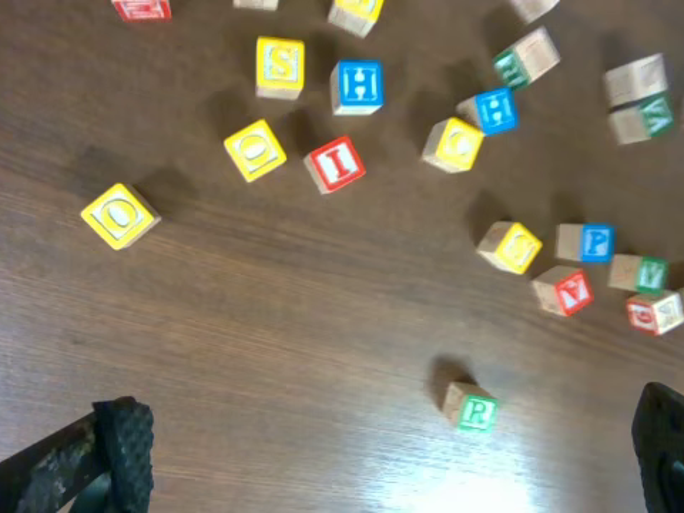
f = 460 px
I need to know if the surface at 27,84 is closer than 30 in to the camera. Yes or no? yes
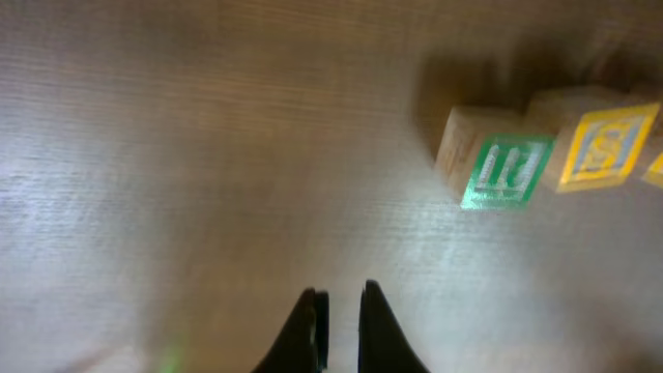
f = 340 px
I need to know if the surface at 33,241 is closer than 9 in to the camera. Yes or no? yes
